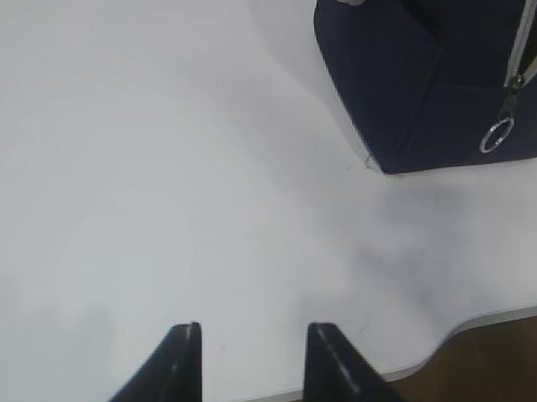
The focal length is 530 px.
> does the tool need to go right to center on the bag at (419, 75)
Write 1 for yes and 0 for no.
1
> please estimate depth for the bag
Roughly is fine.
About 39 centimeters from the camera.
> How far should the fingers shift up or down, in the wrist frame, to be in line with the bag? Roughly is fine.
About 4 centimeters up.
